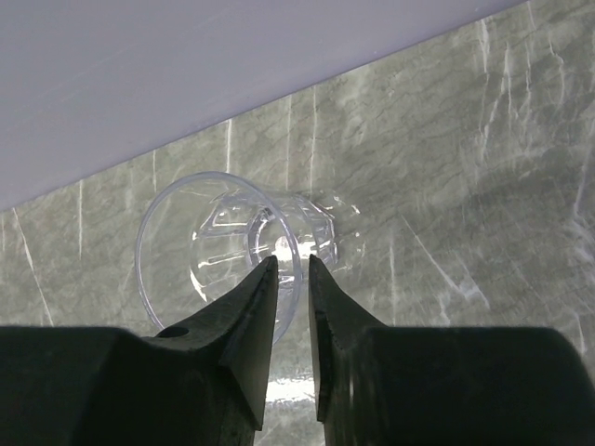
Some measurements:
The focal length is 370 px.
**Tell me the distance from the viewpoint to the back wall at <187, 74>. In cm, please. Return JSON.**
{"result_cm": 26}

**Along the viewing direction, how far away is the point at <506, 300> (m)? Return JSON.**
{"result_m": 0.20}

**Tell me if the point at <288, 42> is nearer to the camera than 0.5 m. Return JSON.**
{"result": true}

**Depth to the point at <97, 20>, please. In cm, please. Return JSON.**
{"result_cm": 28}

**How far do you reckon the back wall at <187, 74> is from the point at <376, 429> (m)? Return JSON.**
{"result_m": 0.27}

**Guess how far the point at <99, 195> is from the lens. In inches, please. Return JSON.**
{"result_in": 12}

